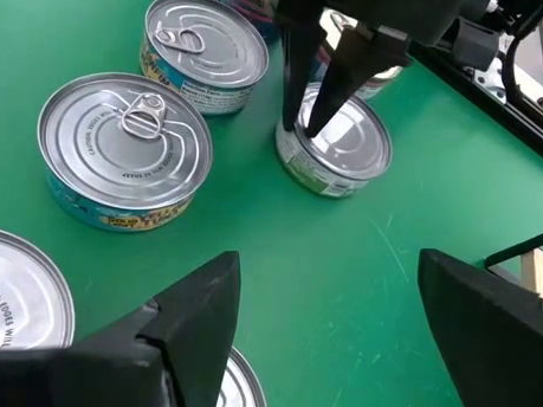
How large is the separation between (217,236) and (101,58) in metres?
0.144

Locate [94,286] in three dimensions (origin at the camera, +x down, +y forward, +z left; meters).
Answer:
(0.042, 0.196, 0.088)

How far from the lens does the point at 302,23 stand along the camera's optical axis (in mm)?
212

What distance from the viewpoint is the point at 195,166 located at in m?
0.216

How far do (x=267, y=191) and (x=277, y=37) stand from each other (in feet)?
0.530

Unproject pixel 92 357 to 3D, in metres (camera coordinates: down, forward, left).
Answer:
(0.017, 0.042, 0.019)

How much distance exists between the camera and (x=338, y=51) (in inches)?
9.82

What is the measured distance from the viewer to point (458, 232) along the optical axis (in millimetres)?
331

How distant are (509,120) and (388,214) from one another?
0.275m

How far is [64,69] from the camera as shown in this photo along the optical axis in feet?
0.807

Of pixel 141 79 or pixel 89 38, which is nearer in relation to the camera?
pixel 141 79

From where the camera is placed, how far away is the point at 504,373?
0.068 meters

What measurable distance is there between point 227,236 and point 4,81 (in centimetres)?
15.6

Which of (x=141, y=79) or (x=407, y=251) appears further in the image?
(x=407, y=251)

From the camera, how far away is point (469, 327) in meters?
0.079

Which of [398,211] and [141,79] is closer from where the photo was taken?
[141,79]

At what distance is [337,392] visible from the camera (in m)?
0.222
